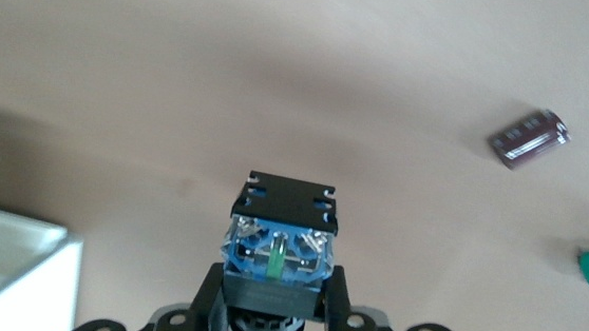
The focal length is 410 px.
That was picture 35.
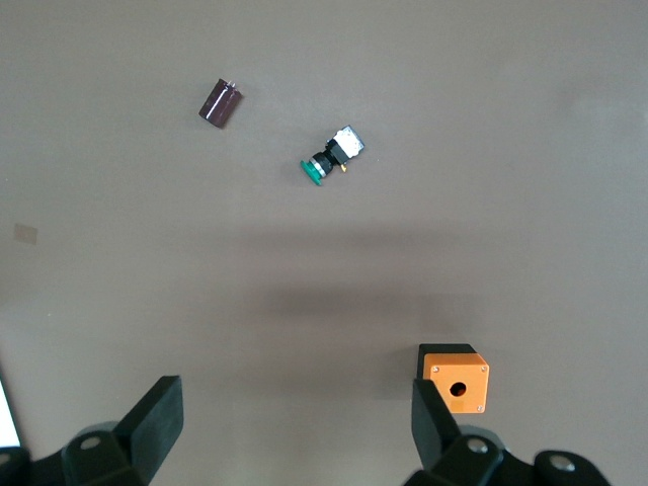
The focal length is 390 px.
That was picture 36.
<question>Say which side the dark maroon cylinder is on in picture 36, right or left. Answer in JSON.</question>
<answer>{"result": "left"}</answer>
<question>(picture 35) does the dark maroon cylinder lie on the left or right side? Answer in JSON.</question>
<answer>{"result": "right"}</answer>
